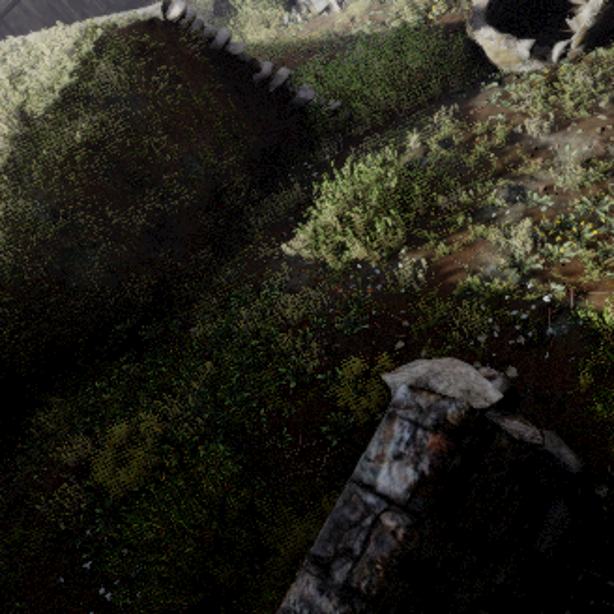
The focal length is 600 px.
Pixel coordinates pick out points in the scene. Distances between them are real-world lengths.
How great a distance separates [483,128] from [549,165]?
4.45 feet

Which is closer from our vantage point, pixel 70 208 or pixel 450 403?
pixel 450 403

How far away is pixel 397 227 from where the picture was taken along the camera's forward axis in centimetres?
752

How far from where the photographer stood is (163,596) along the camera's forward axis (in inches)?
185

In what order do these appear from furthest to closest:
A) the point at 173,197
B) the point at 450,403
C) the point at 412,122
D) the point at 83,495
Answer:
the point at 412,122 > the point at 173,197 > the point at 83,495 > the point at 450,403

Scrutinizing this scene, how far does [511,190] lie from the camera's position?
7253 millimetres

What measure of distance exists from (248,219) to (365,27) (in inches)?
237

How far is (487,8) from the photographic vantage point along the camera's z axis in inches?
368

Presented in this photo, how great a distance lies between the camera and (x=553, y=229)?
6.43 meters

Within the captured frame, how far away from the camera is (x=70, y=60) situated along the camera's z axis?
317 inches

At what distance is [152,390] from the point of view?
6851 mm

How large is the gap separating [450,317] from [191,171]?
4364 mm

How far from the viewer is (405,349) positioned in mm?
6176

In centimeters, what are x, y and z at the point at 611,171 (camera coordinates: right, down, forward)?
(336, -148, 687)

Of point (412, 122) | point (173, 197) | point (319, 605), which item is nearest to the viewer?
point (319, 605)

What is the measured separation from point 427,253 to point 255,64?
427cm

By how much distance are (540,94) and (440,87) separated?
1713mm

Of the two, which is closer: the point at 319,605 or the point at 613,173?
the point at 319,605

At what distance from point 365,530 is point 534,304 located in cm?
396

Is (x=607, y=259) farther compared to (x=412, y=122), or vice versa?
(x=412, y=122)

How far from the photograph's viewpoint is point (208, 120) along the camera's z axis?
28.5 ft

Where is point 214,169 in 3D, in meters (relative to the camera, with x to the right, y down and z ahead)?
(-1.35, -1.96, 8.66)

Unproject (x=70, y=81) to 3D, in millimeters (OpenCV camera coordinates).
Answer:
(-3138, -2963, 7891)
